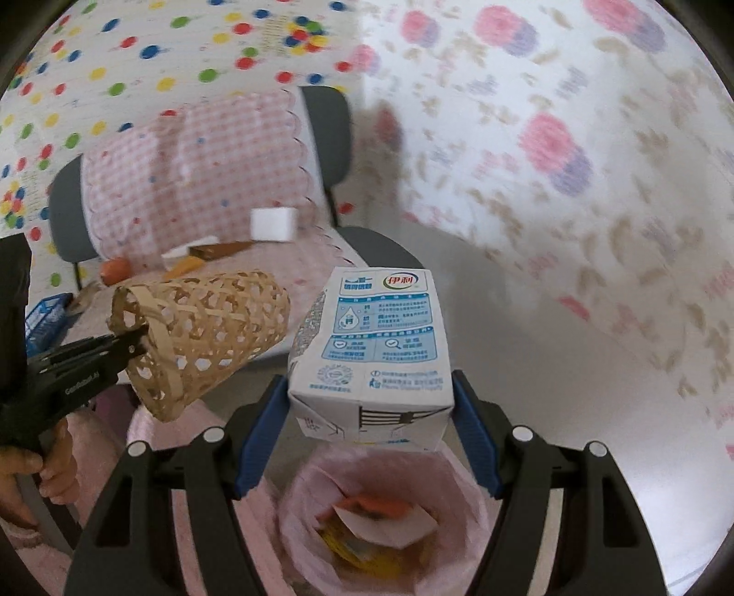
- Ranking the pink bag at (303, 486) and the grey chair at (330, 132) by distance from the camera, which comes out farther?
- The more distant is the grey chair.
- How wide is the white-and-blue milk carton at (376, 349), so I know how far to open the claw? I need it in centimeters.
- It's about 6.7 centimeters across.
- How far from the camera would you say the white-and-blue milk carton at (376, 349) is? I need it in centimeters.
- Its depth is about 11.9 centimeters.
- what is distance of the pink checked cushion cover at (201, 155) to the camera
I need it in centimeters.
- It's about 46.1 centimeters away.
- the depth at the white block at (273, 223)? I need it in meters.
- The camera is 0.533 meters from the white block at (273, 223).
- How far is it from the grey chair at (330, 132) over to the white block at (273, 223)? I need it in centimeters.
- ~24.2 centimeters
